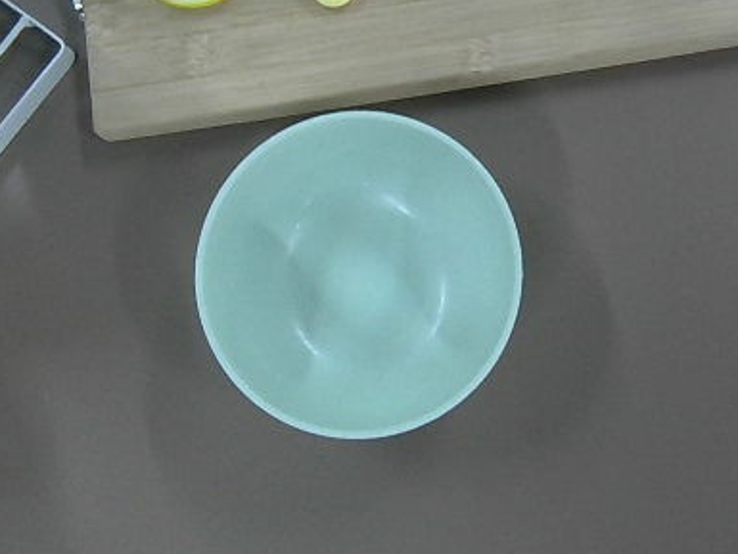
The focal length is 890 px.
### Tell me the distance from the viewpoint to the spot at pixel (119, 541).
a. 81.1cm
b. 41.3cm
b. 41.3cm

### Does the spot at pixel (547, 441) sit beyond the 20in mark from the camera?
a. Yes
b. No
b. No

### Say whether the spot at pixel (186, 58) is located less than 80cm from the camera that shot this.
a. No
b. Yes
b. Yes

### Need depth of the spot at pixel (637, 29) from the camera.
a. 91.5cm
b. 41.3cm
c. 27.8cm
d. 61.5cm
b. 41.3cm

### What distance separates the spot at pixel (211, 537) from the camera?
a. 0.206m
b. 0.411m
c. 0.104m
b. 0.411m

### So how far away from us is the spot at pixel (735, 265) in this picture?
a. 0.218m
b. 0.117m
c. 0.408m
c. 0.408m

